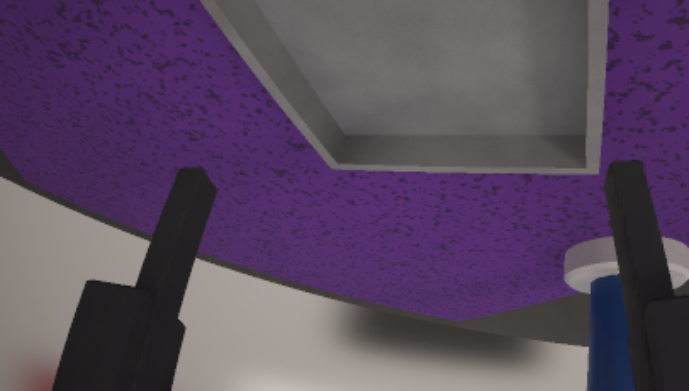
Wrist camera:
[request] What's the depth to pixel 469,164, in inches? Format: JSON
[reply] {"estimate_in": 8.1}
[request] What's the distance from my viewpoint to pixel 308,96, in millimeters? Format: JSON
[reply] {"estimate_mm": 204}
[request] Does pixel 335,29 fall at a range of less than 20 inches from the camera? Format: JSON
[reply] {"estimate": true}
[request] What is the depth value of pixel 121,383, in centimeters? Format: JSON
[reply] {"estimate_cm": 10.3}
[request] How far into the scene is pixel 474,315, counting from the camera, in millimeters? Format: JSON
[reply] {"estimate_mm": 595}
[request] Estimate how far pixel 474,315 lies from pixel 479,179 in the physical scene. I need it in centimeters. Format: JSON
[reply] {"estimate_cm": 38.3}
